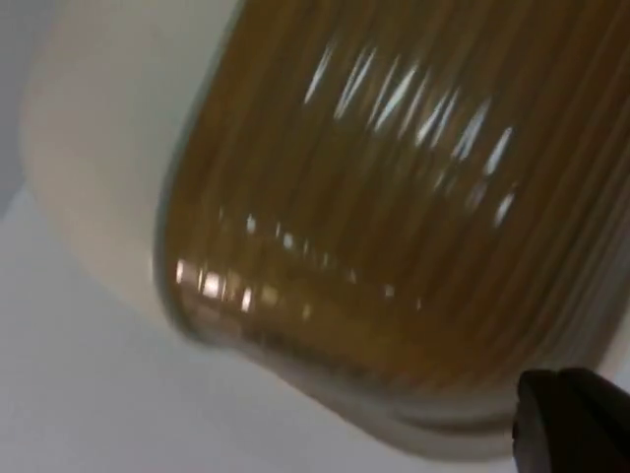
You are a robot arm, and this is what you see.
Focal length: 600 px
**Question:** How far apart are the spot at (117, 306) and the spot at (272, 391) in real space, point to point? Answer in a sentence.
**Answer:** My estimate is 5.7 inches.

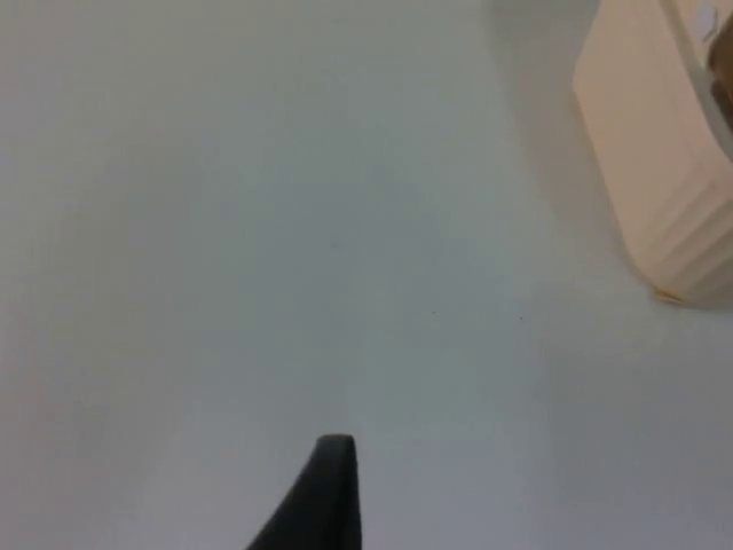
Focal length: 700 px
**Question:** How far apart are the spot at (99, 328) and the spot at (411, 442) in real space, point to point? Answer in a sentence.
**Answer:** My estimate is 7.5 inches.

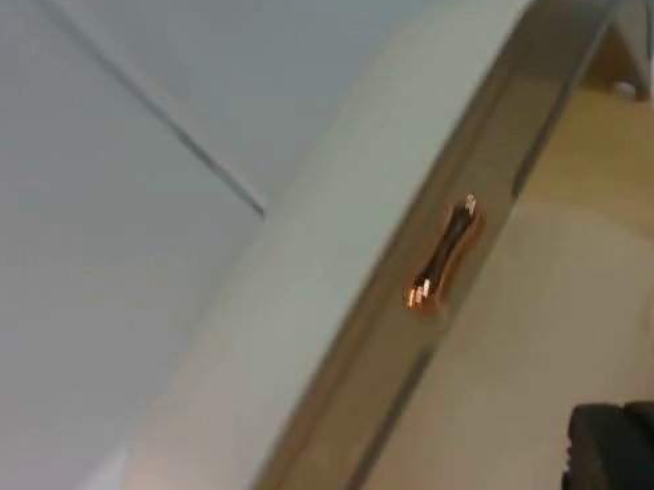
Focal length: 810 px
**Question:** How far apart are the spot at (124, 303) and the spot at (614, 460) in real space, point to point? Answer in a sentence.
**Answer:** My estimate is 19.4 inches.

